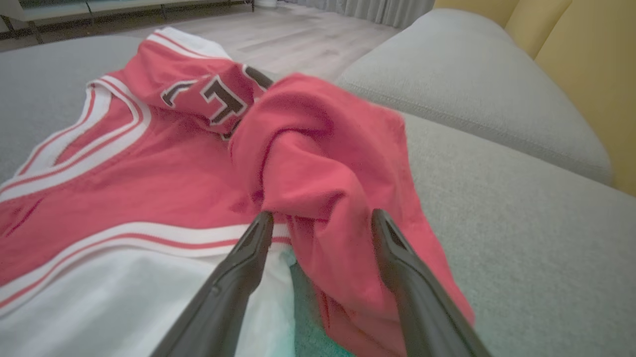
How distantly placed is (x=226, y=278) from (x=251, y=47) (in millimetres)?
1950

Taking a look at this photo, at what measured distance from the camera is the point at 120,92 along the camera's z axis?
0.734ft

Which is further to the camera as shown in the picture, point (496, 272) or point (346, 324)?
point (496, 272)

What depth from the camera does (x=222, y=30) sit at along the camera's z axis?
6.092ft

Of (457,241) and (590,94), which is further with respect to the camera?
(590,94)

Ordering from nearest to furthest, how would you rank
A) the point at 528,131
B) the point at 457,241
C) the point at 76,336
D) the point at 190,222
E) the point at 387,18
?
the point at 76,336
the point at 190,222
the point at 457,241
the point at 528,131
the point at 387,18

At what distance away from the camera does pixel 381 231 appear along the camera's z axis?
0.093m

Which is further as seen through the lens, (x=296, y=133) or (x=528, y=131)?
(x=528, y=131)

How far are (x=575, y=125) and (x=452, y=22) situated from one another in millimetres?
1073

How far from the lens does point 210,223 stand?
0.135 meters

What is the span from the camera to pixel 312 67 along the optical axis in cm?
151.6

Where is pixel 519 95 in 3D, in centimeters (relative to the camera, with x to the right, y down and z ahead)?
(40.3, -20.7, 47.5)

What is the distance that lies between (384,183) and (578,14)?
132.0 centimetres

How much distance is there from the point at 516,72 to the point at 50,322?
34.90 inches

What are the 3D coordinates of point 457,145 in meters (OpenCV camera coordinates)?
(0.148, -0.057, 0.257)

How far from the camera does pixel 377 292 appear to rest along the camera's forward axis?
0.309 feet

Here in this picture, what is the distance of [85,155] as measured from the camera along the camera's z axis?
162 mm

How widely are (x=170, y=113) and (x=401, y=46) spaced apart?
64.6 centimetres

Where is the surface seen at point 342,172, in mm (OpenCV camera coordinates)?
(10, -11, 102)

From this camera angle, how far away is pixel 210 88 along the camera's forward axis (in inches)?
6.06

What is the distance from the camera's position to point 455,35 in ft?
2.800

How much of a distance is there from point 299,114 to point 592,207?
28.4 cm

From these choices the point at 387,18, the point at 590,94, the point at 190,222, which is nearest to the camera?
the point at 190,222
